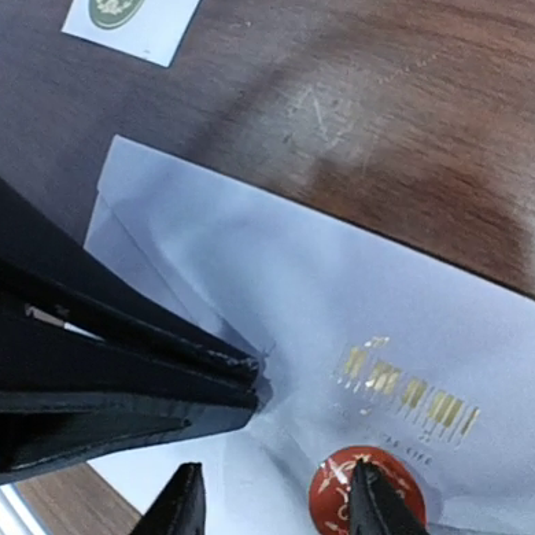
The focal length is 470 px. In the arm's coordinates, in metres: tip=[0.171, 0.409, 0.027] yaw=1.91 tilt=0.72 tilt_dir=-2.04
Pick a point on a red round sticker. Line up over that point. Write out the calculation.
Red round sticker: at (331, 484)
Where the gripper would land: (307, 465)
Gap right in the image ≈ 0.009 m
Gap up in the image ≈ -0.001 m
Image right, in the arm's axes = (cos(yaw), sin(yaw)) = (cos(1.91), sin(1.91)) = (-0.333, 0.943)
Image up, in the arm's axes = (-sin(yaw), cos(yaw)) = (-0.943, -0.333)
Move = gap right * image right + gap up * image up = 0.009 * (-0.333, 0.943) + (-0.001) * (-0.943, -0.333) = (-0.002, 0.009) m
New position = tip + move = (0.171, 0.409) + (-0.002, 0.009) = (0.169, 0.418) m
Distance to move = sqrt((-0.002)^2 + 0.009^2) = 0.009 m
Lined up before the move (within 0.02 m)? 0.009 < 0.02, so yes
